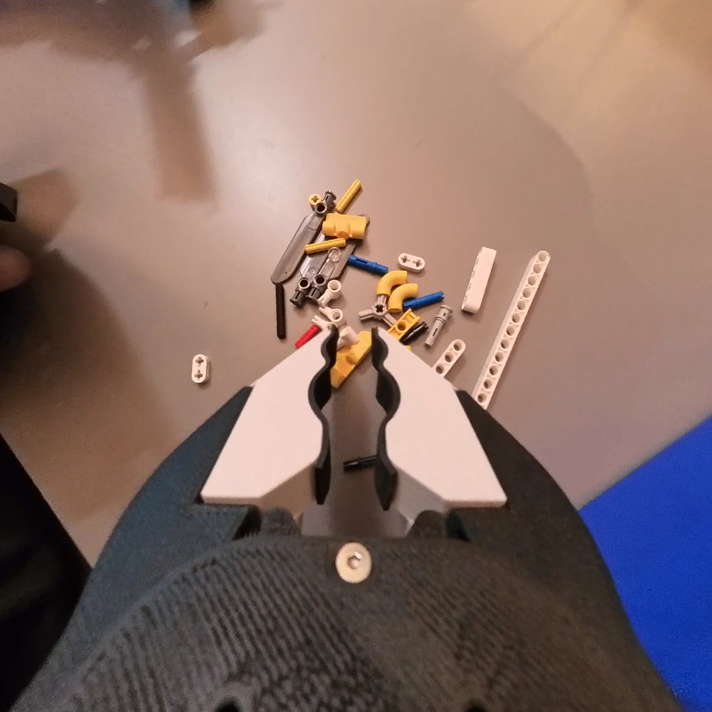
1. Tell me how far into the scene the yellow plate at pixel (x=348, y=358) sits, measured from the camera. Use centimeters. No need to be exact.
I'd say 16 centimeters.
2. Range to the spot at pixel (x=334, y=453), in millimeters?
157 millimeters from the camera.
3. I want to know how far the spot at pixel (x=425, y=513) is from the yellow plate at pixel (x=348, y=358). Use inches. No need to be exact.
About 4 inches, straight-line.
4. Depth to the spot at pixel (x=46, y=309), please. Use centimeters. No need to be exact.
Roughly 17 centimeters.
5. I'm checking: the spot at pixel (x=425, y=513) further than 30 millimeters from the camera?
yes
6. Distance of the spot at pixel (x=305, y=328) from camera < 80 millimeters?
no
